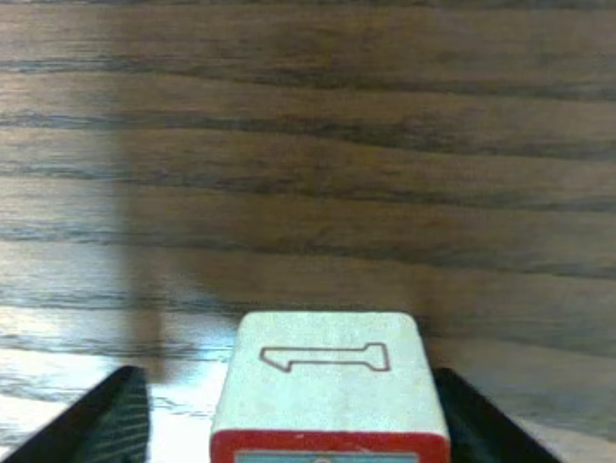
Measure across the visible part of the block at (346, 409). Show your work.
Physical size ~ 2.8 cm
Endpoints: (218, 409), (440, 409)
Size in the image = 440 - 218 = 222 px
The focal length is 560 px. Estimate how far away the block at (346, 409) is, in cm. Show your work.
Distance from the camera = focal length * physical size / size in the image = 560 * 2.8 / 222 = 7.1 cm
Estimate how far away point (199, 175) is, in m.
0.089
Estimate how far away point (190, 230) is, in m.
0.092
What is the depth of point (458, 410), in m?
0.076
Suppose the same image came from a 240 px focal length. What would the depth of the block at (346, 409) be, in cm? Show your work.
Distance from the camera = focal length * physical size / size in the image = 240 * 2.8 / 222 = 3.0 cm
